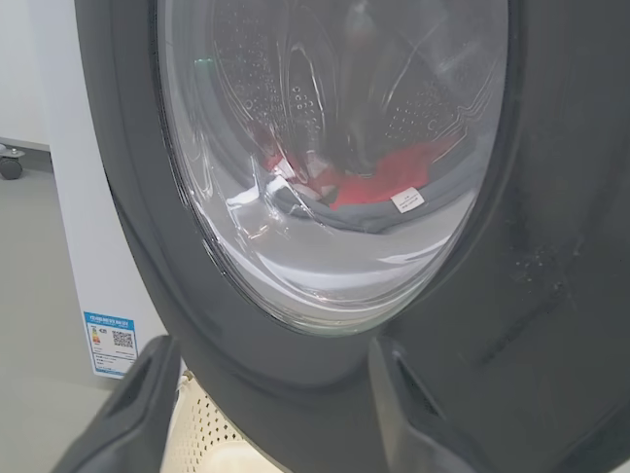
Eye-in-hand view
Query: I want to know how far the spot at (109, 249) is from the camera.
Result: 52.1 cm
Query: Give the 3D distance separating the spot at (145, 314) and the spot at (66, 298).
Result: 31.8 cm
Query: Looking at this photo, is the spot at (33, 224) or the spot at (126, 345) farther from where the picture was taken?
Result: The spot at (33, 224)
